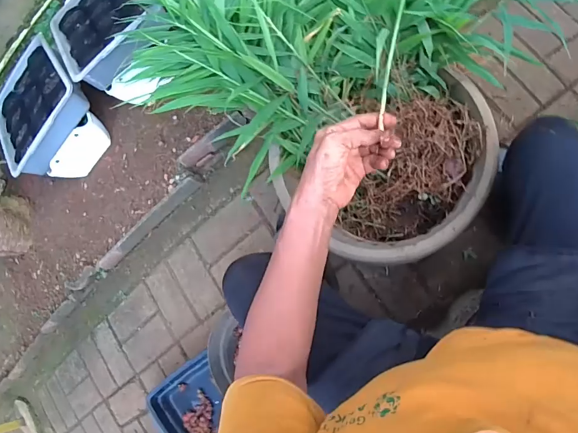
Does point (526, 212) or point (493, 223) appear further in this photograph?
point (493, 223)

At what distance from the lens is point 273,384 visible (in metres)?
0.352

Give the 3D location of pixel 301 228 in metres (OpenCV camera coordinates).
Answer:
(0.014, 0.013, 0.416)

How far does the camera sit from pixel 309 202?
417 millimetres

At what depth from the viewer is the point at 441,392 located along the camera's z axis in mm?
239

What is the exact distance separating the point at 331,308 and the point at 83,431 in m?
1.238

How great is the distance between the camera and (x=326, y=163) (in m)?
0.405

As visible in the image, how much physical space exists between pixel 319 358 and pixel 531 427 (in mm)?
324

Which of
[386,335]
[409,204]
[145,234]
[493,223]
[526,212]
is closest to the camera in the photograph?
[526,212]

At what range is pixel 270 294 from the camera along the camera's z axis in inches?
16.06

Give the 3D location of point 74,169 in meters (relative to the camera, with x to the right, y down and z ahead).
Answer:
(-0.675, -0.141, 1.054)

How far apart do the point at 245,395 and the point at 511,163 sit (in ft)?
1.463

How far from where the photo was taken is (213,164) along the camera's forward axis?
1.063 meters

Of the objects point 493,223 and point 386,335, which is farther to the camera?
point 493,223

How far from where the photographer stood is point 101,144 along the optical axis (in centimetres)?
107.8

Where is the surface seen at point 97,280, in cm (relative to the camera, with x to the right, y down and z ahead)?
(-64.5, 20.5, 114.9)

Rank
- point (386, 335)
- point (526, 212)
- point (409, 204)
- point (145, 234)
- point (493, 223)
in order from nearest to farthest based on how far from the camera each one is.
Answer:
1. point (526, 212)
2. point (386, 335)
3. point (409, 204)
4. point (493, 223)
5. point (145, 234)

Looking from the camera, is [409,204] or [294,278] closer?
[294,278]

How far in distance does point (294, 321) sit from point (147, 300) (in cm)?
83.1

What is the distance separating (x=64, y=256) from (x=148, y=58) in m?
0.899

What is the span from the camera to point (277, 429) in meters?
0.275

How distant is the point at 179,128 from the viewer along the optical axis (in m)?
1.058

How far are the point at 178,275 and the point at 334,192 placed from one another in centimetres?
77.5
